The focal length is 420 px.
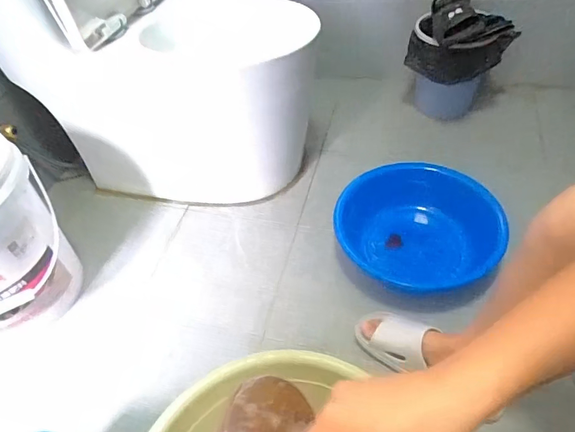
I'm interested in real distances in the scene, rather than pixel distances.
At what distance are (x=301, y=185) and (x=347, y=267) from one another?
0.30 m

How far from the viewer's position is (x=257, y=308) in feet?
2.91

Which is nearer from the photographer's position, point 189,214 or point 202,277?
point 202,277

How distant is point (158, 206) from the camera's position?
109.9 centimetres

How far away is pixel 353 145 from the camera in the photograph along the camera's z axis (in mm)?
1212

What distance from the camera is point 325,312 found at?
2.909ft

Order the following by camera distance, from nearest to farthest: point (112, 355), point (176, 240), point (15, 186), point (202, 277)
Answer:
point (15, 186) → point (112, 355) → point (202, 277) → point (176, 240)

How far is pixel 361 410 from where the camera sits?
0.27 meters

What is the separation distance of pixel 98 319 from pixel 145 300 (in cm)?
9.9

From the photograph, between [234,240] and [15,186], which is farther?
[234,240]

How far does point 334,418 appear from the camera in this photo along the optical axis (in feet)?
0.89

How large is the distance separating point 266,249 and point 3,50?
0.69m

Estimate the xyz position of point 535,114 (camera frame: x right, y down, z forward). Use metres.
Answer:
(0.771, -0.316, 1.307)

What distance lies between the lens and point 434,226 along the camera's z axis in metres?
0.97

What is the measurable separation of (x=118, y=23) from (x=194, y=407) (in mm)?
795

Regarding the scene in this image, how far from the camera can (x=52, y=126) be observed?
3.290ft

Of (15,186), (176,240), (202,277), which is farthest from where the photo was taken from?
(176,240)

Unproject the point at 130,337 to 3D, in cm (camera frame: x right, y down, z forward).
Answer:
(-32.2, 25.0, 86.3)

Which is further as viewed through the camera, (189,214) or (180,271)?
(189,214)

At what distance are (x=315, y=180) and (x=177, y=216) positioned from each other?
37.8 centimetres

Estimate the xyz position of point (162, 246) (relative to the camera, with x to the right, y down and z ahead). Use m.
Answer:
(-0.302, 0.074, 1.019)

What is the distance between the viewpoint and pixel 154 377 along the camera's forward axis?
30.99 inches

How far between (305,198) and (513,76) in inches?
26.91
